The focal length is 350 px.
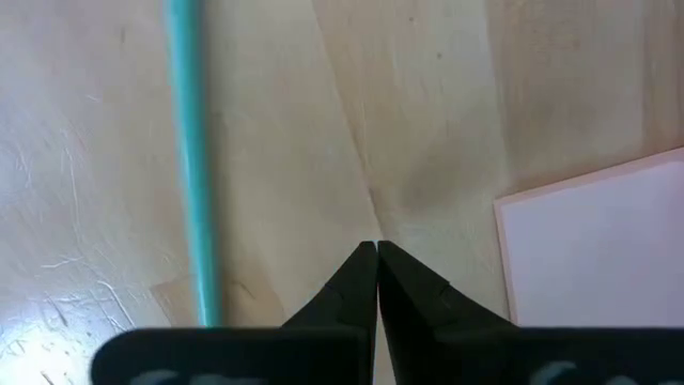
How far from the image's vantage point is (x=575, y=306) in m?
0.13

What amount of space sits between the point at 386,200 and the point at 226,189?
0.05 metres

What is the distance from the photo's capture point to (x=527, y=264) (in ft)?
0.40

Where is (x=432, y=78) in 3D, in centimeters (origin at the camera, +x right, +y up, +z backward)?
(2.5, 3.3, -10.0)

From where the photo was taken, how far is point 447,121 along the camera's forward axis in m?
0.10

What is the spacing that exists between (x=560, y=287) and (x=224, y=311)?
0.397 feet

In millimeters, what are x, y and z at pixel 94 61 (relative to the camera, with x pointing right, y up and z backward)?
(-69, 37, -95)

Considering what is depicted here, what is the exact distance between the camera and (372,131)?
0.10 m

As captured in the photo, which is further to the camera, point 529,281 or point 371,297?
point 529,281

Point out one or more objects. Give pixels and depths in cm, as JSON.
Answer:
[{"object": "teal pencil", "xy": [192, 160], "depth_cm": 10.5}]

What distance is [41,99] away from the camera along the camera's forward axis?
0.10m

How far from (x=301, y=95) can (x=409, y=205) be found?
0.05m

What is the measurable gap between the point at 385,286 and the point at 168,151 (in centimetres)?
7.5

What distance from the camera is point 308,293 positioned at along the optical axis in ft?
0.40

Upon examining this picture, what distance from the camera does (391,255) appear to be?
9.3cm

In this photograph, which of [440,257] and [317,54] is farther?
[440,257]

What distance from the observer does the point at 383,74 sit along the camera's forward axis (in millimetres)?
99

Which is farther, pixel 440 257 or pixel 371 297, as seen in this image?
pixel 440 257
